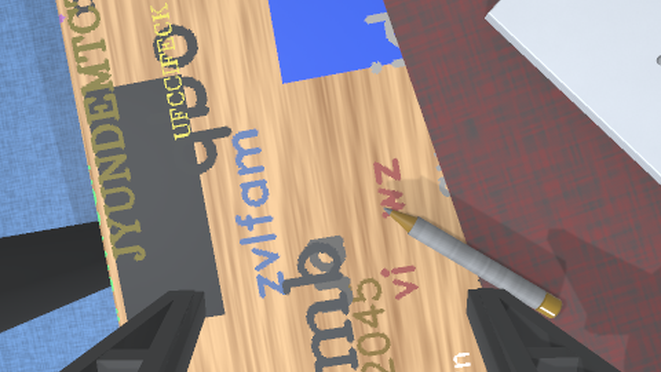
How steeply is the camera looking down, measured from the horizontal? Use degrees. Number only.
86
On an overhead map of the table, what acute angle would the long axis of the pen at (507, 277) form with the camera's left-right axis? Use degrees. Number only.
30
